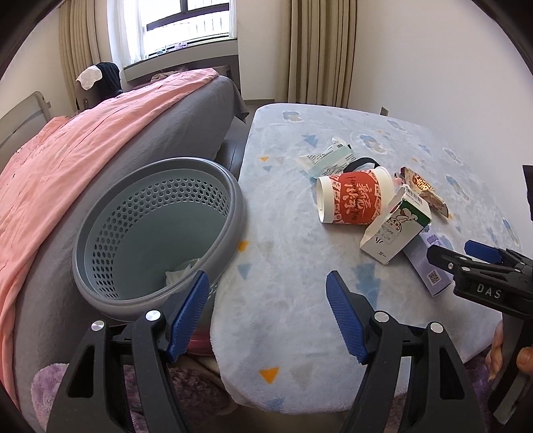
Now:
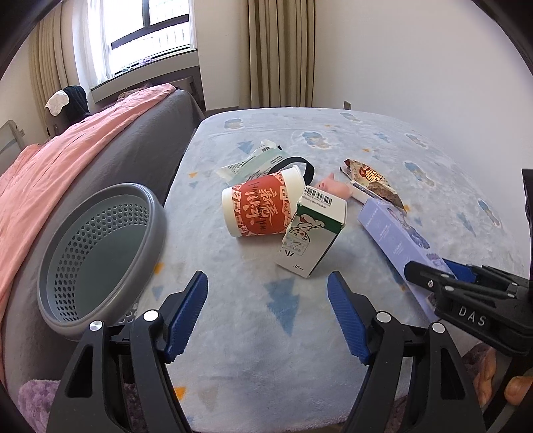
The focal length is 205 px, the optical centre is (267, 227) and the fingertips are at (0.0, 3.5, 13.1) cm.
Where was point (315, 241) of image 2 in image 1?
[405, 232]
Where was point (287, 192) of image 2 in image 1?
[380, 190]
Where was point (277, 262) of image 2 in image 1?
[363, 248]
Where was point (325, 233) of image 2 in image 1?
[415, 226]
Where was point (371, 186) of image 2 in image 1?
[423, 193]
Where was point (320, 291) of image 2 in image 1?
[393, 277]
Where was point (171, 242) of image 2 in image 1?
[254, 222]
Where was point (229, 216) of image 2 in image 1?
[329, 203]
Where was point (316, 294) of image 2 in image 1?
[392, 279]
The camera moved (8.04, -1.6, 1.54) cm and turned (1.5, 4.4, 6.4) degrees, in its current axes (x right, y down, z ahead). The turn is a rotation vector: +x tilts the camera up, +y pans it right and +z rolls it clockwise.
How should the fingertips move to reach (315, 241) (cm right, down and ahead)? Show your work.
In image 1: (405, 232)
Lens distortion: too large to triangulate
Depth by eye ≈ 15.8 cm
Right of the camera = (x - centre x) * depth / focal length = (315 - 267) * 15.8 / 205 = 3.7 cm
Down from the camera = (y - centre y) * depth / focal length = (241 - 227) * 15.8 / 205 = 1.1 cm
Offset = (right, down, depth) - fingertips = (3.7, 1.1, 15.8) - (0.0, 3.5, 13.1) = (3.7, -2.4, 2.7) cm
If I closed now, would that point be between the fingertips? no
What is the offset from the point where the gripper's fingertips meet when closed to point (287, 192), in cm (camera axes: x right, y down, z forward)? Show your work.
In image 1: (380, 190)
Lens distortion: too large to triangulate
Depth by eye ≈ 18.5 cm
Right of the camera = (x - centre x) * depth / focal length = (287 - 267) * 18.5 / 205 = 1.8 cm
Down from the camera = (y - centre y) * depth / focal length = (192 - 227) * 18.5 / 205 = -3.2 cm
Offset = (right, down, depth) - fingertips = (1.8, -3.2, 18.5) - (0.0, 3.5, 13.1) = (1.8, -6.7, 5.4) cm
If I closed now, would that point be between the fingertips? no
